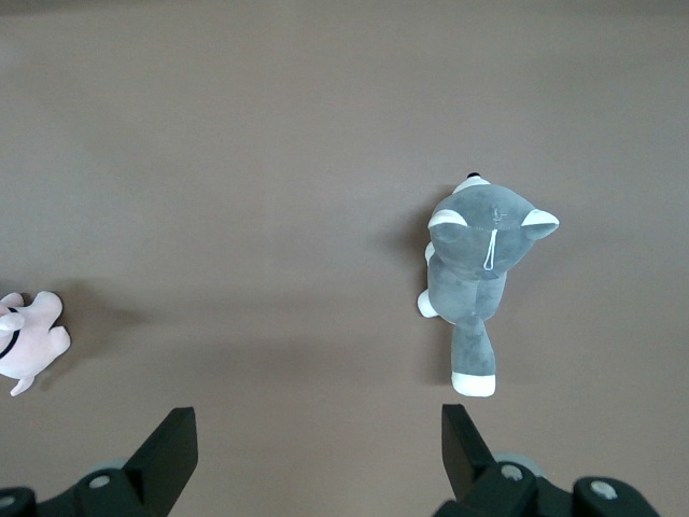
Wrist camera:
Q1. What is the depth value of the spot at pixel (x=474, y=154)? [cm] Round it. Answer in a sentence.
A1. The distance from the camera to the spot at pixel (x=474, y=154) is 60 cm.

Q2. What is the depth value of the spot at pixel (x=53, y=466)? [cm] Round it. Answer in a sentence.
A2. The distance from the camera to the spot at pixel (x=53, y=466) is 63 cm.

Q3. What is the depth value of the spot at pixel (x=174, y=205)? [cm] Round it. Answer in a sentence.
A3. The distance from the camera to the spot at pixel (x=174, y=205) is 61 cm.

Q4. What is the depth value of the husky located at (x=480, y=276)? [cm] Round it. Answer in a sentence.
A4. The distance from the camera to the husky located at (x=480, y=276) is 49 cm.

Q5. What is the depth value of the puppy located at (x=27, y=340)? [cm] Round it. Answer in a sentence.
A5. The distance from the camera to the puppy located at (x=27, y=340) is 55 cm.

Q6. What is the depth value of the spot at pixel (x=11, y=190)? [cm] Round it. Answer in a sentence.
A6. The distance from the camera to the spot at pixel (x=11, y=190) is 61 cm.

